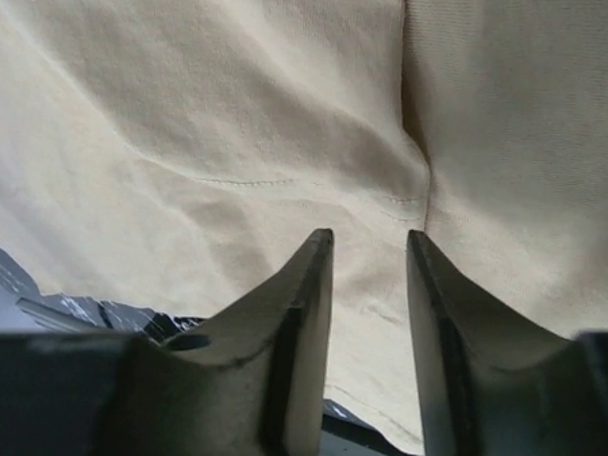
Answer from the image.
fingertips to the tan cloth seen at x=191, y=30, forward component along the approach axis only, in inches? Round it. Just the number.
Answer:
2
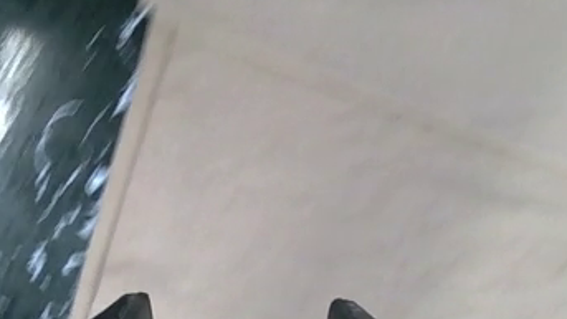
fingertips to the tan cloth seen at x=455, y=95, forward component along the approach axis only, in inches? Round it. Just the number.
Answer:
6
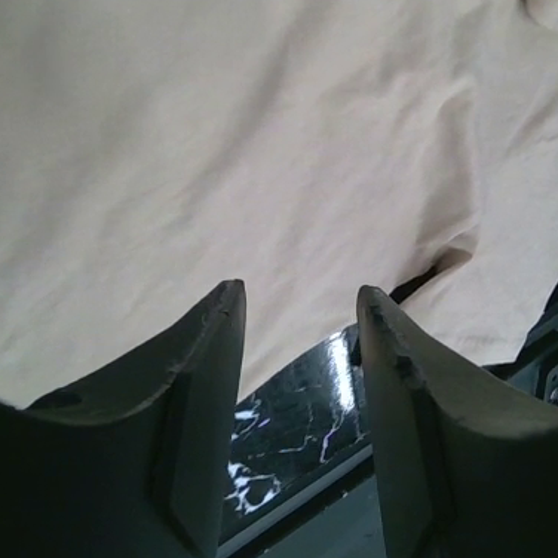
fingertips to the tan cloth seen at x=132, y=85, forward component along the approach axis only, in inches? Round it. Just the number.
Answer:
3
